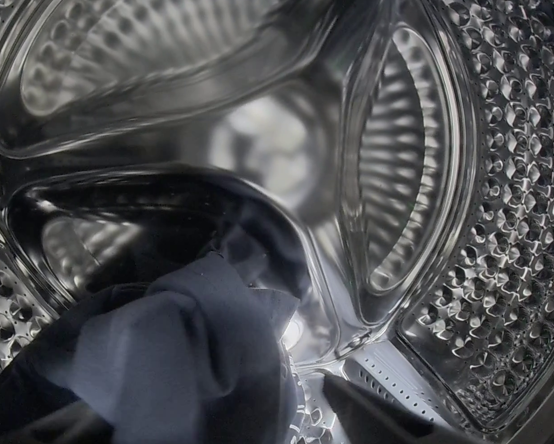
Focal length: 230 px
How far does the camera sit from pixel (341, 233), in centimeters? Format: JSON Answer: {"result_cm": 20.7}
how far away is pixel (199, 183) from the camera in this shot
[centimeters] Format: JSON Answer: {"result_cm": 16.1}
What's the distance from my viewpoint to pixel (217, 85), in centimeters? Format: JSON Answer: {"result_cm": 14.6}
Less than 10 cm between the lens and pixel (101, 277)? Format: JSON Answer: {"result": false}
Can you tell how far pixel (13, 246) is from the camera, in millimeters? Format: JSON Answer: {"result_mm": 126}
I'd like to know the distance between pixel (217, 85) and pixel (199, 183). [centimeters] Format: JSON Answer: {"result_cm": 7.0}
